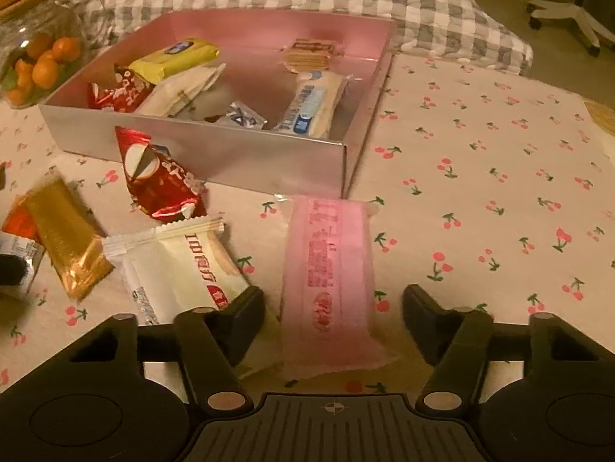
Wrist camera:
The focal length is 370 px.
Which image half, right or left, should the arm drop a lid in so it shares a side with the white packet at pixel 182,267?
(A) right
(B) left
B
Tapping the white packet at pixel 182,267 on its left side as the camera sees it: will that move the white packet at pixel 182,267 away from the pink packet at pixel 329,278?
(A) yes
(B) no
B
